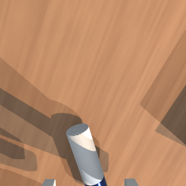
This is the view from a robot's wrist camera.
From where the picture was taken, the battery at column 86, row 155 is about 121 mm away.
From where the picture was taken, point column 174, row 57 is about 117 mm away.
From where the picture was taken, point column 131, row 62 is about 118 mm away.
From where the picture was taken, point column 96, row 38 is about 114 mm away.
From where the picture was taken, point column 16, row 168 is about 140 mm away.
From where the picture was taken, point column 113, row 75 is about 120 mm away.
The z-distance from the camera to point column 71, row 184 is 144 mm.
